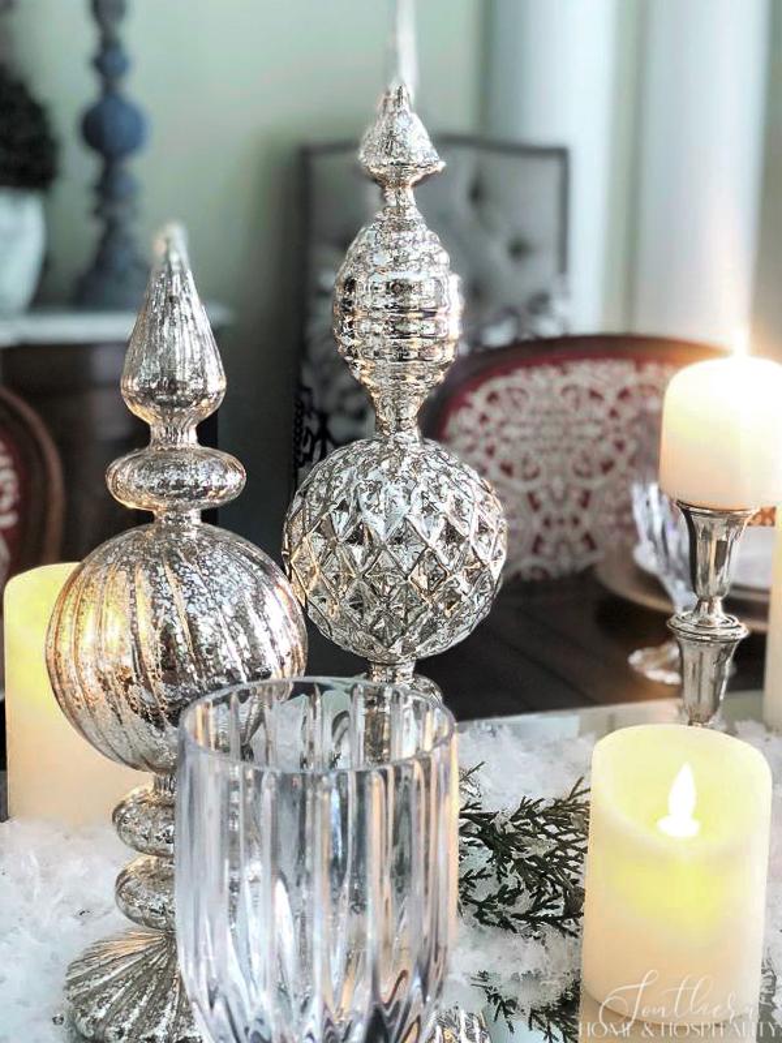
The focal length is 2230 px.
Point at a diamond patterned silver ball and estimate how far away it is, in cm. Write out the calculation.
Pixel: (395, 548)
Edges: (372, 438), (416, 657)
Size in pixels = sqrt((416 - 372)**2 + (657 - 438)**2) = 223 px
Real size ~ 11.3 cm
Distance from the camera = focal length * real size / size in pixels = 2230 * 11.3 / 223 = 113.0 cm
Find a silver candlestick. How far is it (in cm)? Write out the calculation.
Pixel: (708, 613)
Edges: (700, 722), (716, 509)
Size in pixels = sqrt((716 - 700)**2 + (722 - 509)**2) = 214 px
Real size ~ 12.1 cm
Distance from the camera = focal length * real size / size in pixels = 2230 * 12.1 / 214 = 126.1 cm
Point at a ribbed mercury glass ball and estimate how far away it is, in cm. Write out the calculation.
Pixel: (167, 635)
Edges: (60, 705), (274, 565)
Size in pixels = sqrt((274 - 60)**2 + (705 - 565)**2) = 256 px
Real size ~ 11.3 cm
Distance from the camera = focal length * real size / size in pixels = 2230 * 11.3 / 256 = 98.4 cm
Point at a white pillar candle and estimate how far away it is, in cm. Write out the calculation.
Pixel: (677, 874)
Edges: (671, 1022), (679, 725)
Size in pixels = sqrt((679 - 671)**2 + (1022 - 725)**2) = 297 px
Real size ~ 13.1 cm
Distance from the camera = focal length * real size / size in pixels = 2230 * 13.1 / 297 = 98.4 cm
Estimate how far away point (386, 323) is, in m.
1.107
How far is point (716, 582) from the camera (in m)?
1.257
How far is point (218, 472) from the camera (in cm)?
100.5
